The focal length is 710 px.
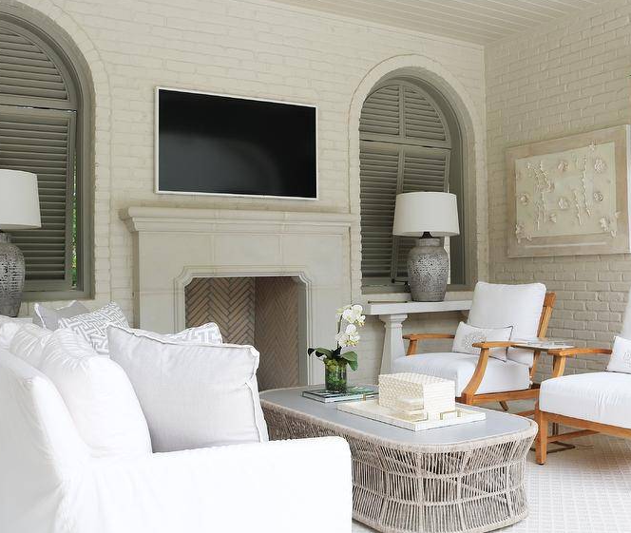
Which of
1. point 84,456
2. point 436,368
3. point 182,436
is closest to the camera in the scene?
point 84,456

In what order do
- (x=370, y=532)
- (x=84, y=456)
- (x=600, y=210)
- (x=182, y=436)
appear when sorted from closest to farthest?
1. (x=84, y=456)
2. (x=182, y=436)
3. (x=370, y=532)
4. (x=600, y=210)

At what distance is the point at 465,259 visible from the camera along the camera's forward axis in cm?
657

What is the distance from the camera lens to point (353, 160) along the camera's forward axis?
5.81 metres

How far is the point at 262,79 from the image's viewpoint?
5.41 m

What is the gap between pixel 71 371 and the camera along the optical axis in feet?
5.64

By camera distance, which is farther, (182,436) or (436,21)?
(436,21)

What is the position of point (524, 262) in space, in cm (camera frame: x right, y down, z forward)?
(182, -3, 619)

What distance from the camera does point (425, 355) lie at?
15.9ft

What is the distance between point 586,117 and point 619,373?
7.87ft

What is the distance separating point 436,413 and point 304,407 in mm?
694

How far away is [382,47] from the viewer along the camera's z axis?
600cm

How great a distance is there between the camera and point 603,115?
5513mm

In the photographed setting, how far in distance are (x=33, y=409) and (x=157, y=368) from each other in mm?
503

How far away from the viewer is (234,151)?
5.29 metres

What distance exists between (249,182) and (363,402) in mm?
2407

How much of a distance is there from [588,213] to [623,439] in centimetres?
184

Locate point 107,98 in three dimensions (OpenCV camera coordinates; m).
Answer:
(-1.41, -1.14, 4.80)

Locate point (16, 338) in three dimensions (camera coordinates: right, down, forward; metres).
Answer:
(-0.97, 0.24, 2.30)

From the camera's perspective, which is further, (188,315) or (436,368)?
(188,315)

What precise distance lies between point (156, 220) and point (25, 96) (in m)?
1.21

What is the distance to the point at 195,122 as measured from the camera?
202 inches

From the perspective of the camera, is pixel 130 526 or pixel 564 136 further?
pixel 564 136
